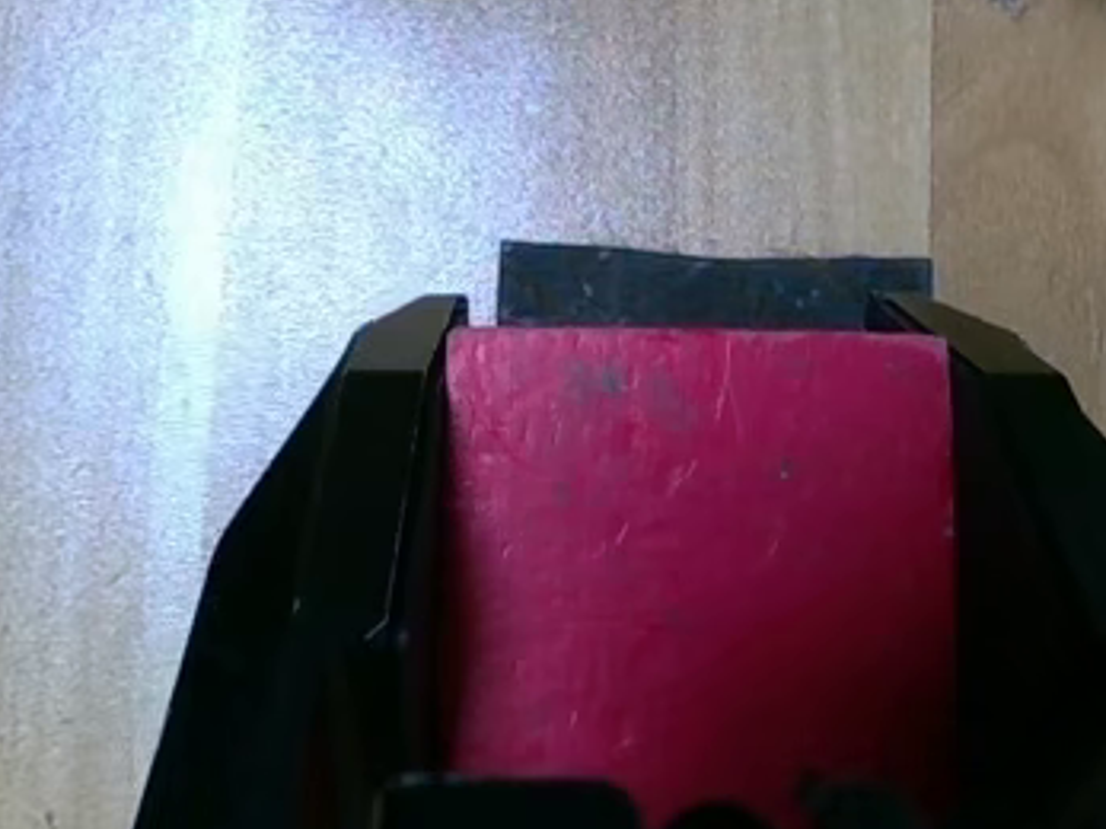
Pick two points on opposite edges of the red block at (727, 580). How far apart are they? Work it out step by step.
Real size ≈ 4.1 cm
Endpoints: (449, 576), (953, 584)
Size in the image = √((953 − 449)² + (584 − 576)²) = 504 px
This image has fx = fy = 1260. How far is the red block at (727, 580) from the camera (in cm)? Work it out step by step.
Distance from the camera = focal length × real size / size in the image = 1260 × 4.1 / 504 = 10.2 cm
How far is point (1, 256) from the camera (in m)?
0.150
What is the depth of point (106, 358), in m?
0.148
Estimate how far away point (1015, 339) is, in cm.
11.4
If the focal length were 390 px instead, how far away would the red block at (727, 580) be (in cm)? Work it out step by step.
Distance from the camera = focal length × real size / size in the image = 390 × 4.1 / 504 = 3.2 cm
